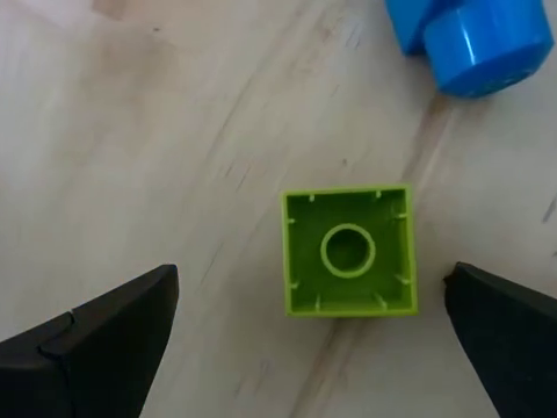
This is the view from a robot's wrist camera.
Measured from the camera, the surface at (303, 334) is 11.4 cm away.
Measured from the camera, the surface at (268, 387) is 11.5 cm away.
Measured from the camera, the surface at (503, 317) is 8.2 cm away.
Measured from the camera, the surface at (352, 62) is 11.5 cm away.
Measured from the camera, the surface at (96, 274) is 12.3 cm away.
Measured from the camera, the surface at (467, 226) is 10.9 cm away.
